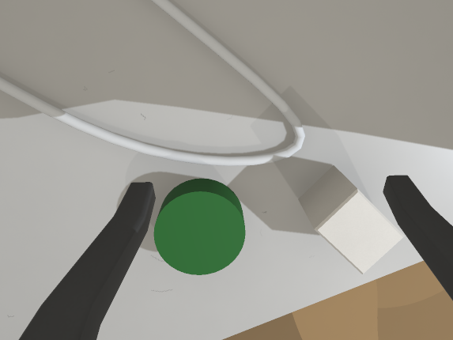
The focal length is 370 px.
Which one's closer to my fingers, pixel [293, 326] or the block?
(1) pixel [293, 326]
(2) the block
2
What's the along-axis gap between the gripper tips and the cylinder?
(1) 2 centimeters
(2) 4 centimeters
(3) 9 centimeters
(4) 17 centimeters
2
gripper has to go right for the cylinder?
(1) No
(2) Yes
1
